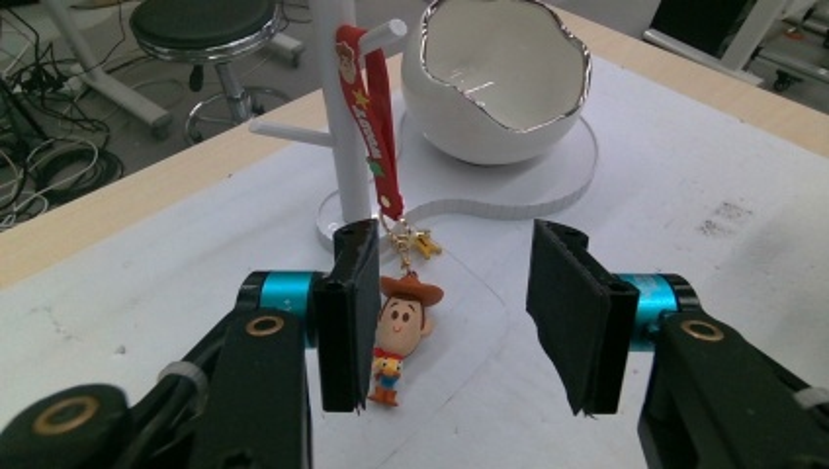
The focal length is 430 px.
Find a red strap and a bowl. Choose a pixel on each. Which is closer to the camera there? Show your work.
Red strap: pixel (370, 102), depth ~ 19.9 cm
Bowl: pixel (495, 61), depth ~ 34.6 cm
Comparison: 19.9 < 34.6
Answer: red strap
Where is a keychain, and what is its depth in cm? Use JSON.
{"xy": [403, 321], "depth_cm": 23.7}
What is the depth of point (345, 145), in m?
0.24
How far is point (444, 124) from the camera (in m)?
0.29
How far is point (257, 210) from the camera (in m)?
0.32
